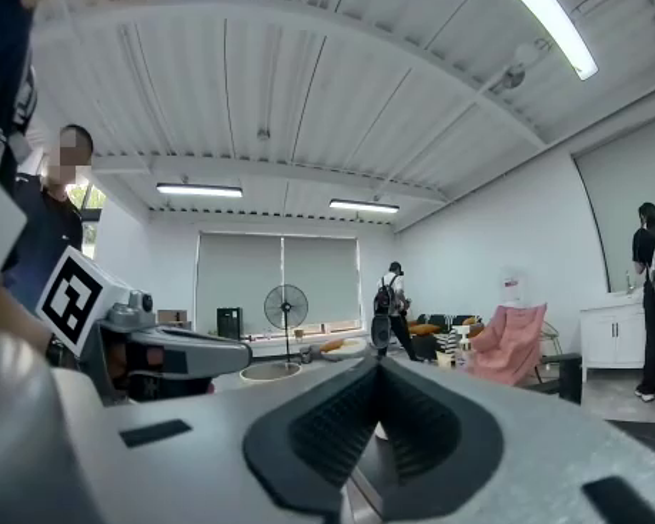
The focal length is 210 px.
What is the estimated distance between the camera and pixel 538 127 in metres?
1.484

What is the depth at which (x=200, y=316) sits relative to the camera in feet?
13.791

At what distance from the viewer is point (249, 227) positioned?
15.292 ft

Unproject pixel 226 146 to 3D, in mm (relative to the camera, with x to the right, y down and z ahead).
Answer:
(-1280, -1360, 2387)

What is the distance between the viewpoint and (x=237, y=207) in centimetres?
422.4

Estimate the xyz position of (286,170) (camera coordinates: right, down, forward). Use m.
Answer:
(-0.584, -1.204, 2.773)

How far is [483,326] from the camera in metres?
2.749

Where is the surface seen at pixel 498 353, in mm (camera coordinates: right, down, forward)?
(1666, 970, 1631)

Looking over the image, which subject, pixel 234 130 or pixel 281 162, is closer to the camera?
pixel 234 130

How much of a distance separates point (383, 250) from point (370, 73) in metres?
4.159

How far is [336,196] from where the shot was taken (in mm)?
3791

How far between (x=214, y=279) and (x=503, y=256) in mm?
5293

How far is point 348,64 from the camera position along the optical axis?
1335 mm

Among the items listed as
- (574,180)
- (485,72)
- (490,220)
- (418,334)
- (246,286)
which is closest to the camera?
(485,72)

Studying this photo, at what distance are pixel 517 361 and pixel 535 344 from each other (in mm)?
295

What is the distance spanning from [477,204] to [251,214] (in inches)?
174.80

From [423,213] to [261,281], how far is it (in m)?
3.693

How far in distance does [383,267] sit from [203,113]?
14.842 feet

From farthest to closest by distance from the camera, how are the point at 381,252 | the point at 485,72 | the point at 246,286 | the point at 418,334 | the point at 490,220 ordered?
1. the point at 381,252
2. the point at 246,286
3. the point at 418,334
4. the point at 490,220
5. the point at 485,72

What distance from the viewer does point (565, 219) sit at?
1.543m

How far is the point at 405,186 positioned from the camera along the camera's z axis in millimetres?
3190

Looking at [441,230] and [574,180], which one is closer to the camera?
[574,180]
